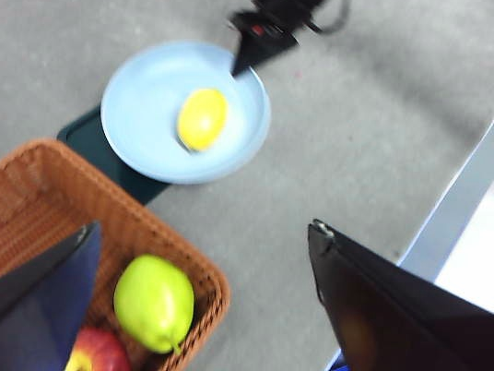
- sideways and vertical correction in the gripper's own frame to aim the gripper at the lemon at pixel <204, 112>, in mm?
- The alignment correction needed for the lemon at pixel <204, 112> in the gripper's frame is 2 mm to the left and 69 mm down.
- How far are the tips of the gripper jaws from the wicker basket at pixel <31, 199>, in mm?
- The gap from the gripper tips to the wicker basket at pixel <31, 199> is around 422 mm.
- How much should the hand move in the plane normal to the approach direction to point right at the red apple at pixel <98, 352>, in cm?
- The in-plane displacement from the gripper axis to the red apple at pixel <98, 352> amounts to 8.7 cm to the left and 20.1 cm down.
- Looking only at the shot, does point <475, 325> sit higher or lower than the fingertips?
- Point <475, 325> is lower in the shot.
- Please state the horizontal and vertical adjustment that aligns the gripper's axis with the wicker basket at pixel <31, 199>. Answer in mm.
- In the tool frame, pointing the fingers straight at the wicker basket at pixel <31, 199> calls for a shift of 207 mm to the left and 159 mm down.
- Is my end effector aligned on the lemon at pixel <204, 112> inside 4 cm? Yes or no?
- no
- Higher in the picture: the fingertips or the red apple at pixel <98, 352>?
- The fingertips are higher in the picture.
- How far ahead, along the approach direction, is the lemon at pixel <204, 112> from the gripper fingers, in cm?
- Along the gripper's pointing direction, the lemon at pixel <204, 112> lies ahead of the fingertips by 40.0 cm.
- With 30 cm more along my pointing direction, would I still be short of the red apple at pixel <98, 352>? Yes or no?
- no
